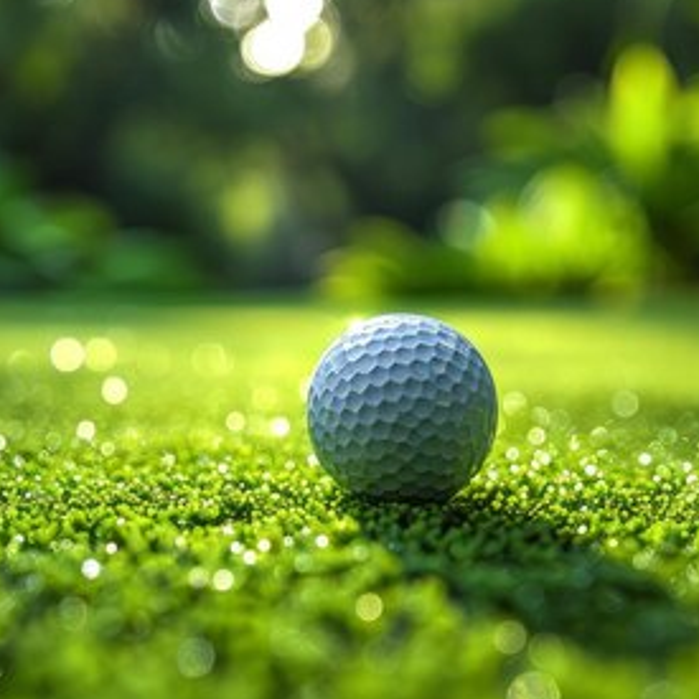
### Any idea how wide the golf ball near (402, 410) is? [cm] A rough figure will do. Number only.
4

### How far into the scene is the golf ball near (402, 410), counting from the camera? [cm] A rough figure will do. Number only.
34

